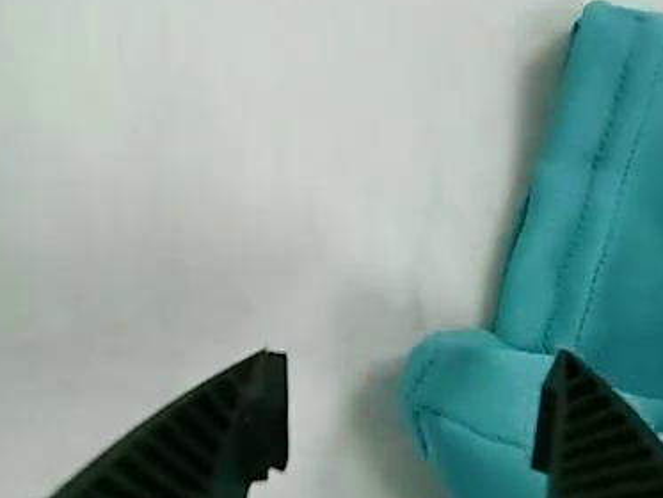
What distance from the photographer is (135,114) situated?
0.681 ft

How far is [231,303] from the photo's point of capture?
19.7 centimetres

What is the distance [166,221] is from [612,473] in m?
0.133

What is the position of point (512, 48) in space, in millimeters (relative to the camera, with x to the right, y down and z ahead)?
(45, -50, 201)

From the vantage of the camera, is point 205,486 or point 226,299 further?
point 226,299

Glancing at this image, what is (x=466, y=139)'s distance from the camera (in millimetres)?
198

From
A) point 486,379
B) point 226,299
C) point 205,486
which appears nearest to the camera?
point 205,486

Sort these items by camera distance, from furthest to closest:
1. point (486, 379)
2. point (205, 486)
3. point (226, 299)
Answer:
point (226, 299) > point (486, 379) > point (205, 486)

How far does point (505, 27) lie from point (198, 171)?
3.35 inches

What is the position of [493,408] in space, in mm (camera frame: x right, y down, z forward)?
(33, 32, 163)

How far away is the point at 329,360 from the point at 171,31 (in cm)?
9.5

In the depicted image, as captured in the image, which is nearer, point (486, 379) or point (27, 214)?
point (486, 379)

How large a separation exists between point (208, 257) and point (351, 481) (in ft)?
0.211

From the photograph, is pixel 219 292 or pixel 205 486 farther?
pixel 219 292

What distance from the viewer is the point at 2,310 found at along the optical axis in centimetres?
20.3

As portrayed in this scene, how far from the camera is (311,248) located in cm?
19.8

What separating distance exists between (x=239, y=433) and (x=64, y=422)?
9.9 cm

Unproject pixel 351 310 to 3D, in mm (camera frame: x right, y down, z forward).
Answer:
(5, 15, 194)

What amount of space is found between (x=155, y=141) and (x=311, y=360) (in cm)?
6.9

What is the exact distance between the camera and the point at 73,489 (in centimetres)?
9.6

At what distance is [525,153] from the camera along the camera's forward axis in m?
0.196

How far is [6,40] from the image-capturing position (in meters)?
0.215

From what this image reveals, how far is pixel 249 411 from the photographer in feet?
0.383
